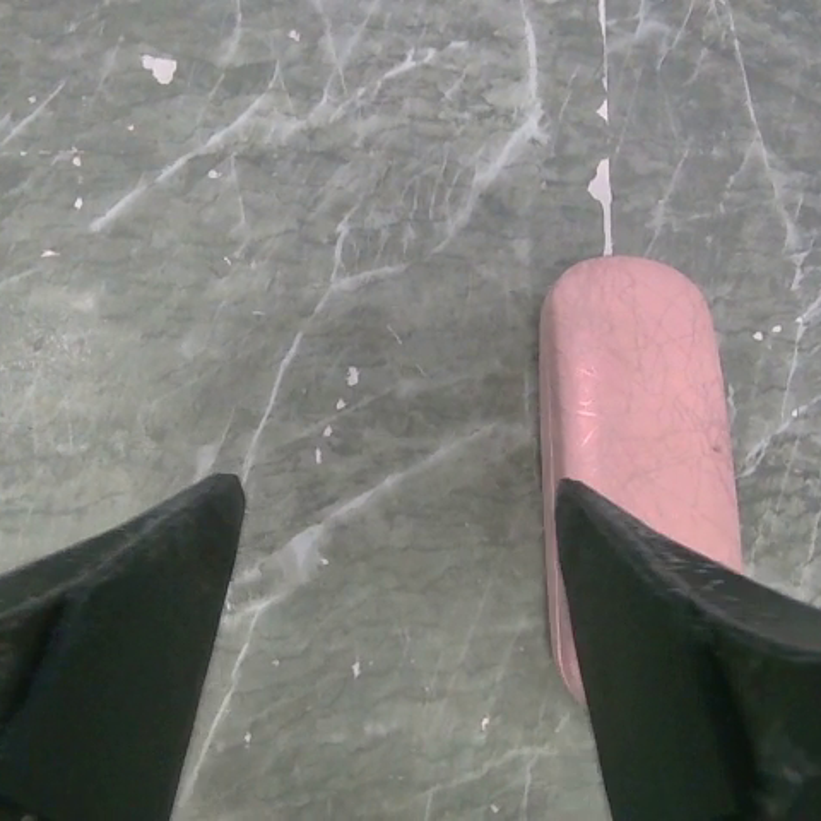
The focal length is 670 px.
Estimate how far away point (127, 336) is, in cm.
22.2
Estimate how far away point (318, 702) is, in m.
0.21
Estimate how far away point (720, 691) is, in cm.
6.7
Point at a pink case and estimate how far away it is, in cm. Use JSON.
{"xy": [633, 402], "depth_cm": 22.3}
